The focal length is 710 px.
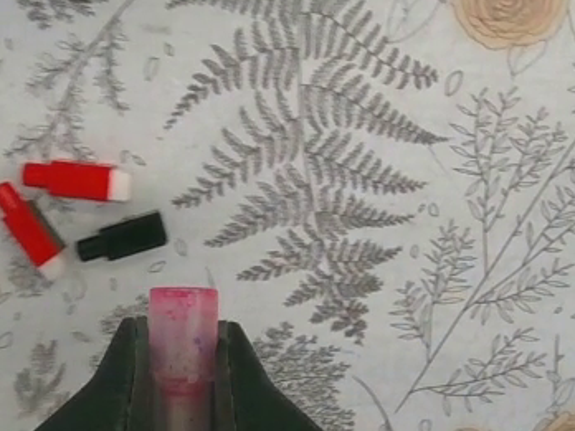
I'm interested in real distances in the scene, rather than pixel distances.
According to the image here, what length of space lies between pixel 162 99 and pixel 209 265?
0.06 metres

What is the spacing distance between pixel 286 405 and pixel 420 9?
0.20 meters

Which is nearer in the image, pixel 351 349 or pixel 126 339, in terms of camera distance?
pixel 126 339

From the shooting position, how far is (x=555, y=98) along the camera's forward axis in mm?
269

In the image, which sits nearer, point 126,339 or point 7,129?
point 126,339

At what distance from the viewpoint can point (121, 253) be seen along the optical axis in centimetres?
25.9

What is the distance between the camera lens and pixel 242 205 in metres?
0.27

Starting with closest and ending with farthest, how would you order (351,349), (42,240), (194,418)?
1. (194,418)
2. (42,240)
3. (351,349)

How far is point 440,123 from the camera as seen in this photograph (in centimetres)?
26.8

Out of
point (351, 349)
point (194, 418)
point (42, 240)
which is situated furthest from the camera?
point (351, 349)

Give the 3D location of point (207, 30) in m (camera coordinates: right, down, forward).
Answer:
(-0.030, -0.067, 0.258)

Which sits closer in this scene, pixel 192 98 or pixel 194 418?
pixel 194 418

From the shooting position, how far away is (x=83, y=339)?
0.27 m

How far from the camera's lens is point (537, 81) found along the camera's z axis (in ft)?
0.88

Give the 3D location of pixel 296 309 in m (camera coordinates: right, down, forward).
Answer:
(0.003, 0.036, 0.275)

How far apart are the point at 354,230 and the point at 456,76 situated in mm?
66

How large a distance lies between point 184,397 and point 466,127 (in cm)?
18.4

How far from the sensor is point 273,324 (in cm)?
27.6

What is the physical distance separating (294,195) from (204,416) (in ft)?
0.52

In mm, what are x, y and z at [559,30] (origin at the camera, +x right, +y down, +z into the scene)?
(94, -65, 266)

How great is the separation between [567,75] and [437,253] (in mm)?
78

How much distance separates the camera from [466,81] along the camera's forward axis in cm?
26.6

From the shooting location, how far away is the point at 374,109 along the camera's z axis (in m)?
0.27
